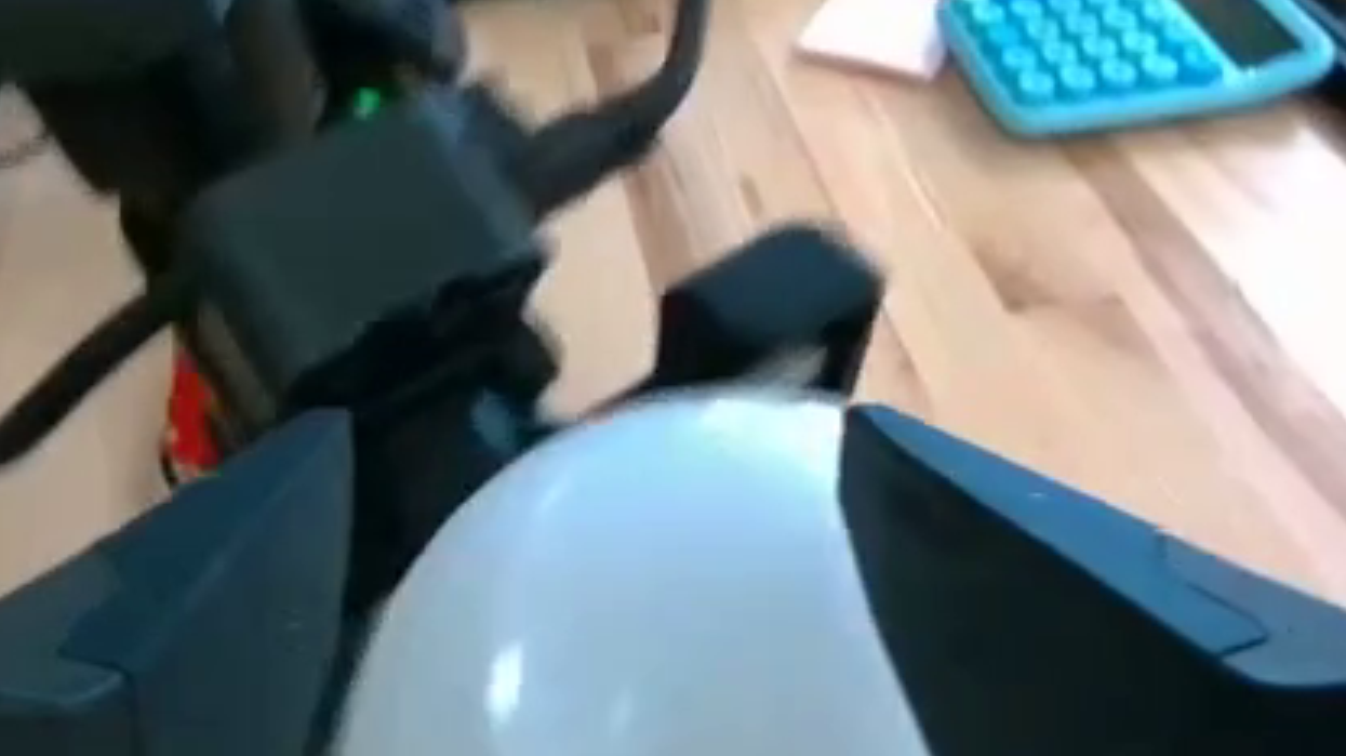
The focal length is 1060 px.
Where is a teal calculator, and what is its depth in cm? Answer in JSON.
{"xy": [1165, 37], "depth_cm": 50.3}
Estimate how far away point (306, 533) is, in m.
0.087
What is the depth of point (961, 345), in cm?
42.0
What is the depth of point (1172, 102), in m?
0.485
